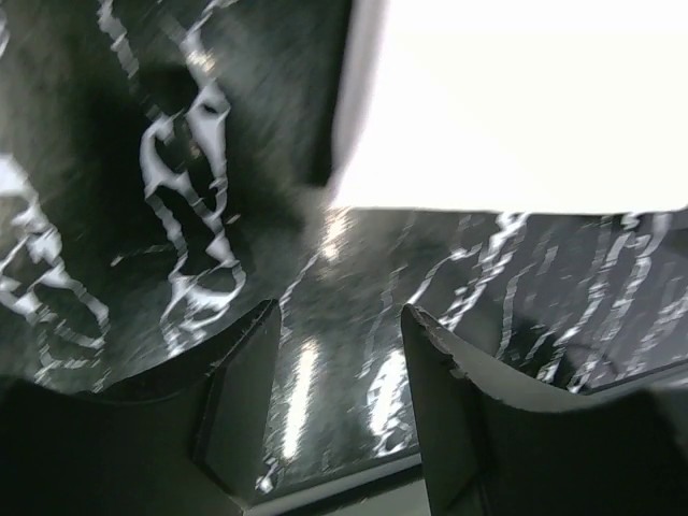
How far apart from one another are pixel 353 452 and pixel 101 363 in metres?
0.162

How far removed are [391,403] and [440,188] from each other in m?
0.139

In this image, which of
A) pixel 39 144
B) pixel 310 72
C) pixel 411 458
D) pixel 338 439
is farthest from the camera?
pixel 411 458

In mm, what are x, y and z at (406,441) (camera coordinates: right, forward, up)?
(41, 281, -121)

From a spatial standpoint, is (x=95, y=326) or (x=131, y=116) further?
(x=95, y=326)

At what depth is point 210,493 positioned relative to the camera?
0.261 ft

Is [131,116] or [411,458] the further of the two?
[411,458]

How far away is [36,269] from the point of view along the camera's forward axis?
0.412 ft

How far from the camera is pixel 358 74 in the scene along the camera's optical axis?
14.2cm

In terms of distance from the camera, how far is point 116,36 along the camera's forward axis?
109 millimetres

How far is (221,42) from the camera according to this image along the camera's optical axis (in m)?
0.121

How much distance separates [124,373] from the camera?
0.156 m

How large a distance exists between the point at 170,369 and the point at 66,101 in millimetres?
80

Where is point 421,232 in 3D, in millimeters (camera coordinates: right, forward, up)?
(36, 196, 14)

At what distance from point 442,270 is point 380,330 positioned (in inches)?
1.75

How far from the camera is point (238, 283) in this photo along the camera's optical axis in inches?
6.37

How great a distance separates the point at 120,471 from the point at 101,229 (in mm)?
100

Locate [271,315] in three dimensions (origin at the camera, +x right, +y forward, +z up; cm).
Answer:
(-2.3, 12.8, -1.6)

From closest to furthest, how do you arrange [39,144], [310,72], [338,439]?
[39,144] → [310,72] → [338,439]

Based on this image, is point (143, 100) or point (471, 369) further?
point (143, 100)

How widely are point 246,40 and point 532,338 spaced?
266mm

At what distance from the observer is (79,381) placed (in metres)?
0.149

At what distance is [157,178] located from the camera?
0.130 meters
